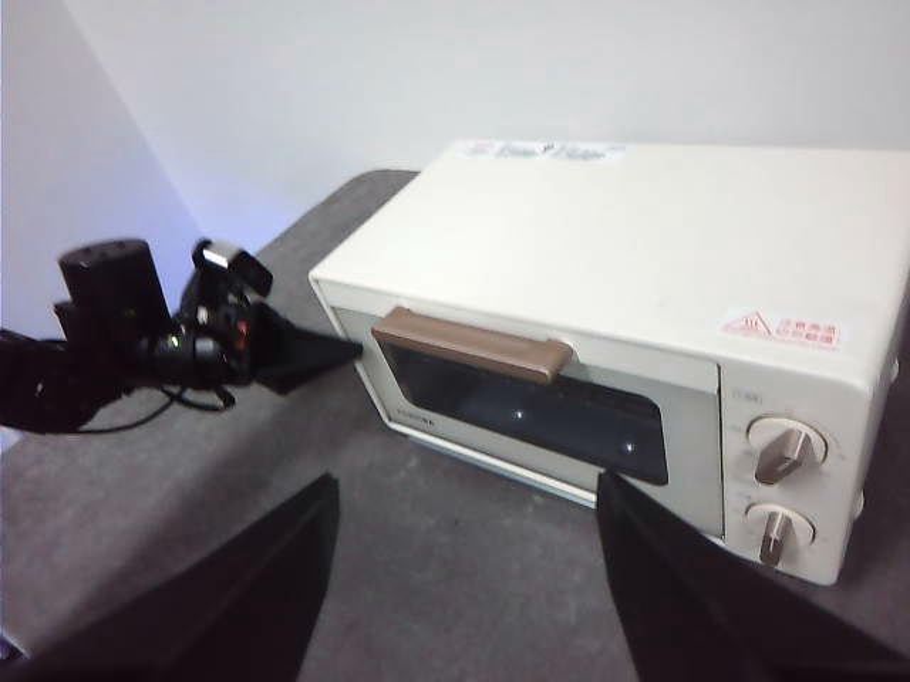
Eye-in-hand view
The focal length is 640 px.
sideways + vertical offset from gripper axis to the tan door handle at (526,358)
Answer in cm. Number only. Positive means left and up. -3.4, -6.9
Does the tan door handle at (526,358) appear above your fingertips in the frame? yes
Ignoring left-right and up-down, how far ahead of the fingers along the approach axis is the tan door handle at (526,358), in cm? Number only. 22.8
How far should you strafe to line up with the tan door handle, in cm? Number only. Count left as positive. -3.4
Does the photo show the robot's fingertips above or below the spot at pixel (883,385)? below
